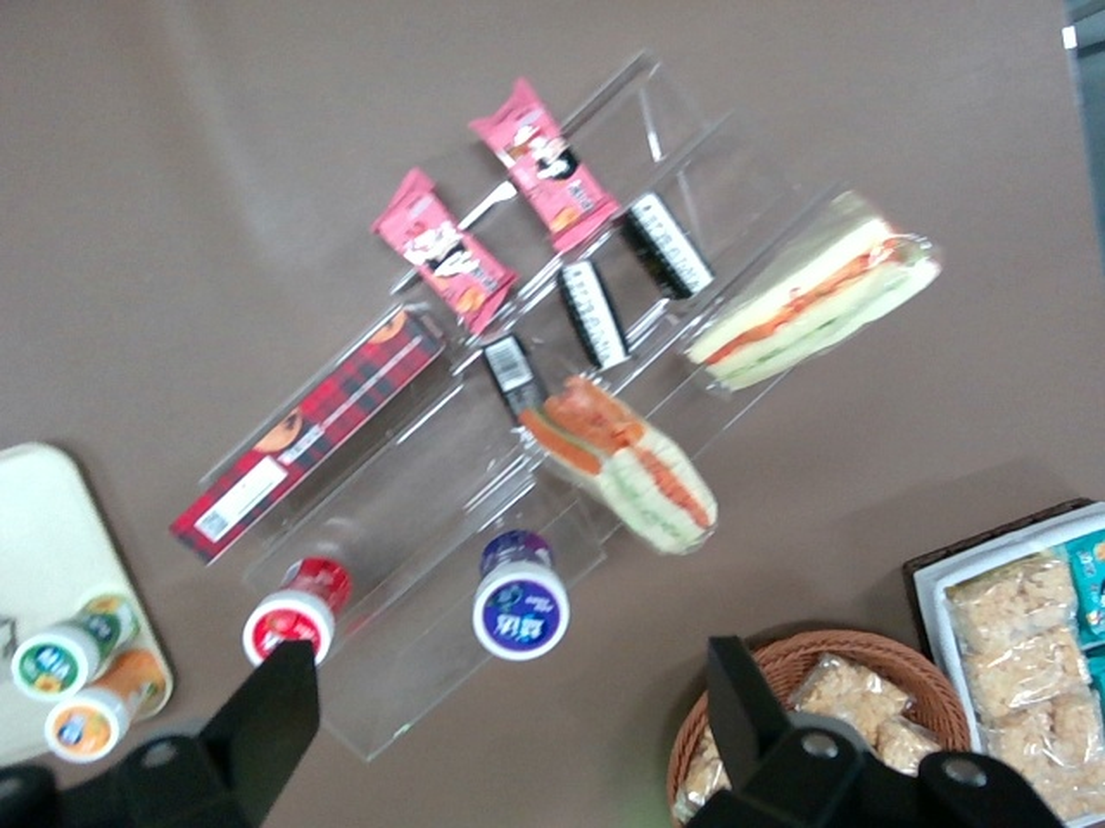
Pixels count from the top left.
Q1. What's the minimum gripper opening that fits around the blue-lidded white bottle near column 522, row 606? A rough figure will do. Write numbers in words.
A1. two inches

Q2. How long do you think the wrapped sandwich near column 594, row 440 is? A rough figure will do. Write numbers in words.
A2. six inches

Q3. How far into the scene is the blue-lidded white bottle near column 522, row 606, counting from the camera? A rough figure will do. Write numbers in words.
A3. fifteen inches

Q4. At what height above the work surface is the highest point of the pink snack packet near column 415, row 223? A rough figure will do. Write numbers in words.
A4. three inches

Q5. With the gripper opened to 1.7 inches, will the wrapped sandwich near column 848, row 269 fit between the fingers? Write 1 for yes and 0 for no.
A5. 0

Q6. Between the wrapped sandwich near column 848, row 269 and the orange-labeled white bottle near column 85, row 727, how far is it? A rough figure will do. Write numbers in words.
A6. twenty-five inches

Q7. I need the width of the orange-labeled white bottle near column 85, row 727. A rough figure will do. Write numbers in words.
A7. two inches

